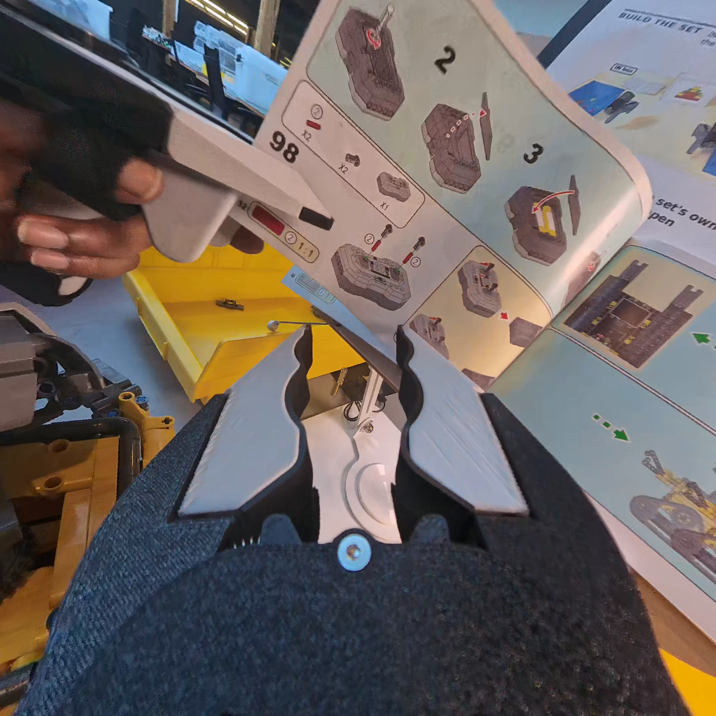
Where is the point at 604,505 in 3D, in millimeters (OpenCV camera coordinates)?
(113, 67, 137)

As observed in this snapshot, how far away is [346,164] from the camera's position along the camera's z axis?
5.29 inches

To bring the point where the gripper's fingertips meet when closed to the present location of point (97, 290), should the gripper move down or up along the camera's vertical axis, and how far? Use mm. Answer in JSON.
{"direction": "up", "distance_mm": 68}

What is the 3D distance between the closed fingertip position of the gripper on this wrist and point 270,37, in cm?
609.1

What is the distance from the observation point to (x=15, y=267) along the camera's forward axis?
0.147 meters

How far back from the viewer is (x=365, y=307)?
0.504 ft

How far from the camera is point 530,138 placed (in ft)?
0.398

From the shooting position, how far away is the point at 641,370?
14.1 cm

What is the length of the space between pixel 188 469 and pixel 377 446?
297 mm

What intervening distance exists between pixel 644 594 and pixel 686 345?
0.370 feet

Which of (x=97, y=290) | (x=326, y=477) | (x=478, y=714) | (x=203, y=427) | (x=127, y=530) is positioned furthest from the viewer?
(x=97, y=290)

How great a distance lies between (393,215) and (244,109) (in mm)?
3800

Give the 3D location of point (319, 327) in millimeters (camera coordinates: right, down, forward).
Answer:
(-40, -32, 311)

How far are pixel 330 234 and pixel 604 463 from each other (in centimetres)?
16.8

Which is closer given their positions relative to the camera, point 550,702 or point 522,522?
point 550,702

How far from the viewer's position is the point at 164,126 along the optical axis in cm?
10.1

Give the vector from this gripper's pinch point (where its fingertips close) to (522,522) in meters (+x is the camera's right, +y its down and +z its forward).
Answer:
(0.033, 0.047, -0.092)

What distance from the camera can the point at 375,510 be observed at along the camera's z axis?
0.280m

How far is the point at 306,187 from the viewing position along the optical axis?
0.131 meters

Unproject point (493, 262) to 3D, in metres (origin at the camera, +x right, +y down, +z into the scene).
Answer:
(0.062, -0.044, 0.138)

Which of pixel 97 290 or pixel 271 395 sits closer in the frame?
pixel 271 395

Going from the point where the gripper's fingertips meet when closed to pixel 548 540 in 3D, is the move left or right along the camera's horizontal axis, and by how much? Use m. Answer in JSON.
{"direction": "right", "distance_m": 0.036}

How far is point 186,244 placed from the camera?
0.134 m

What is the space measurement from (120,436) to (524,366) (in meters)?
0.206

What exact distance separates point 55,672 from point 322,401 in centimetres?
33.5

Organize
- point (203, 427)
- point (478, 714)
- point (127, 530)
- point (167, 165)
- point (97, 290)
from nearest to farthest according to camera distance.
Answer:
point (478, 714) → point (127, 530) → point (203, 427) → point (167, 165) → point (97, 290)
